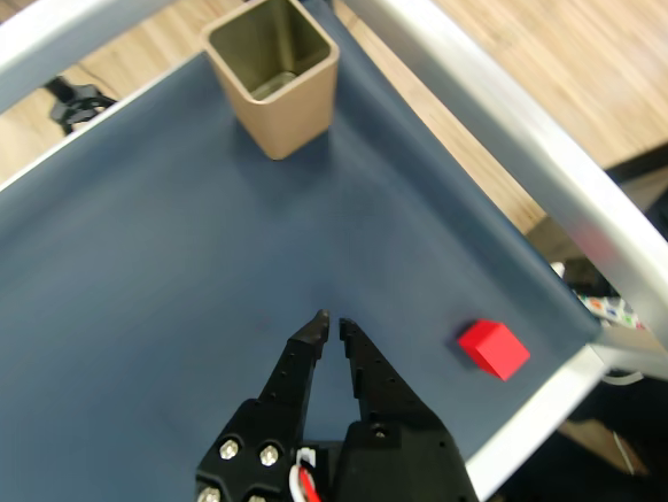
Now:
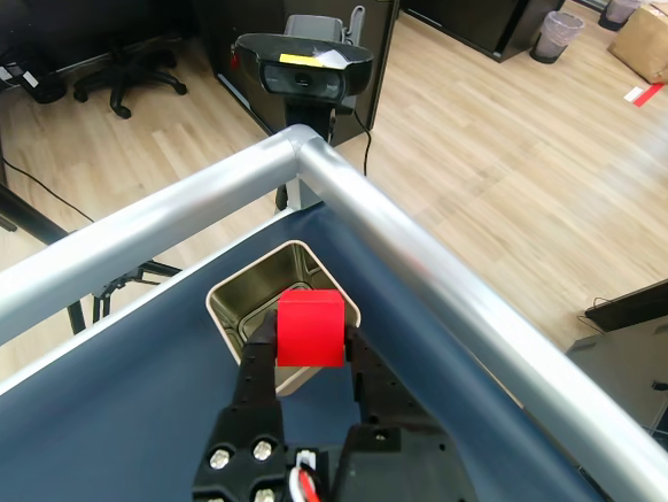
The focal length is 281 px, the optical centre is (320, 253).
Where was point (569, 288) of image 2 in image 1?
hidden
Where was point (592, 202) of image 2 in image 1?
[604, 75]
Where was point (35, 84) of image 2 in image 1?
out of view
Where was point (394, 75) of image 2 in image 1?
out of view
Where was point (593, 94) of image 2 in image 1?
out of view
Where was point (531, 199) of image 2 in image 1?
[542, 68]
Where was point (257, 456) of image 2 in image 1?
on the gripper
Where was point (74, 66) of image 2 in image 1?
out of view
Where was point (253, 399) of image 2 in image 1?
on the gripper
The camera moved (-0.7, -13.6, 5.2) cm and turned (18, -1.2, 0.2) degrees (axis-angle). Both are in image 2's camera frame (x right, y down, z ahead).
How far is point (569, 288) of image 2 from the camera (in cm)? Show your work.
Same point in image 1: hidden, so can't triangulate
Depth ≈ 108.3 cm
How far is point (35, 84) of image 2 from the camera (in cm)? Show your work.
Same point in image 1: out of view, so can't triangulate
Depth ≈ 143.8 cm
